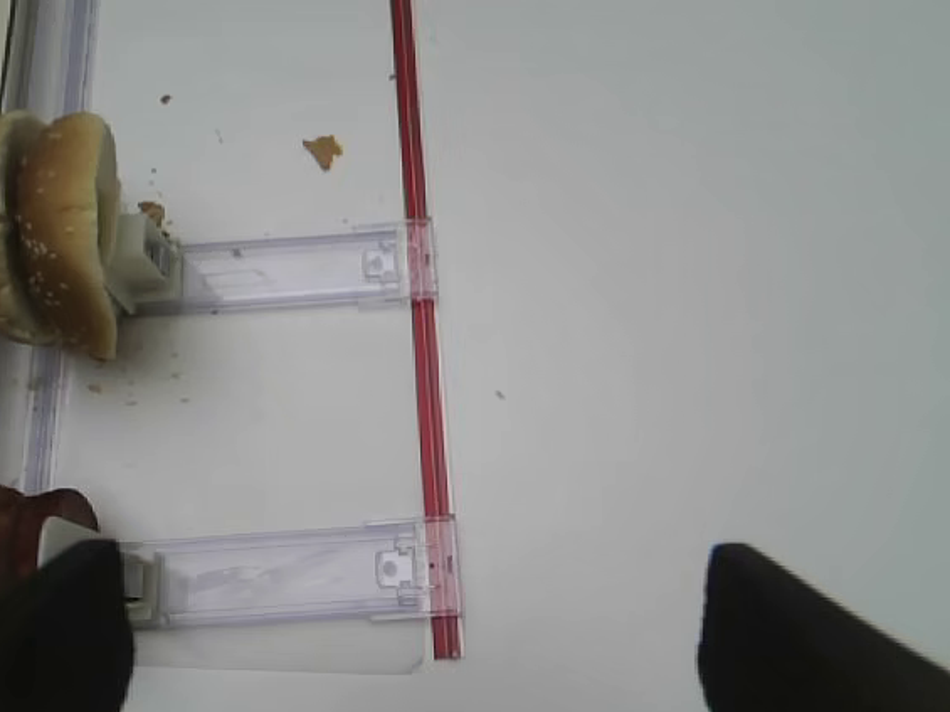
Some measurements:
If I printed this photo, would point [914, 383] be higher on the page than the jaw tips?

yes

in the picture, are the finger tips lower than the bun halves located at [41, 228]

yes

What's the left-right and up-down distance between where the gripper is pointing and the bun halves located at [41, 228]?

0.124 m left, 0.020 m up

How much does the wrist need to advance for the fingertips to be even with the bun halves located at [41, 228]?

approx. 0.177 m

